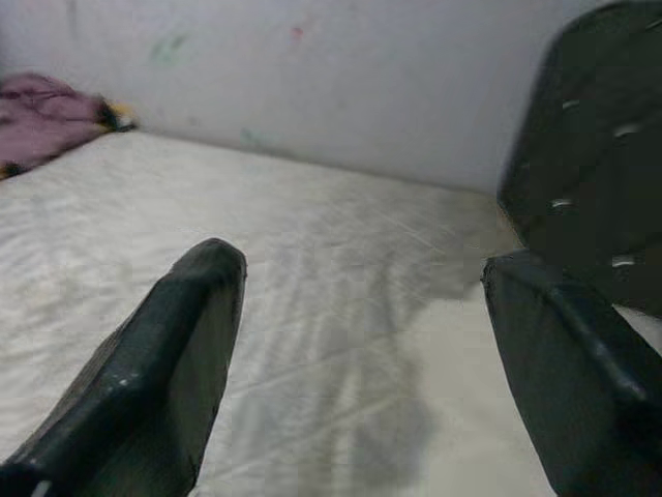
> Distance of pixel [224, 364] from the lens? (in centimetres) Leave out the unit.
8.9
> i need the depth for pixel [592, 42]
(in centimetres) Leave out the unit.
90.4
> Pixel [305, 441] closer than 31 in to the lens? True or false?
True.
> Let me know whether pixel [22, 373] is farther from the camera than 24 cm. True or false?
True.
